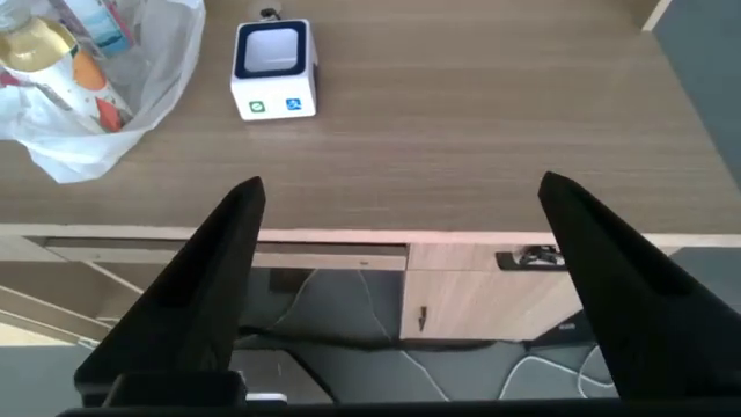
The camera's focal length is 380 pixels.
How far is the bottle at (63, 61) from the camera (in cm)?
39.3
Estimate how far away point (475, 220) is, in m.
0.420
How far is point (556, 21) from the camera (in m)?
0.597
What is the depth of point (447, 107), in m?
0.504
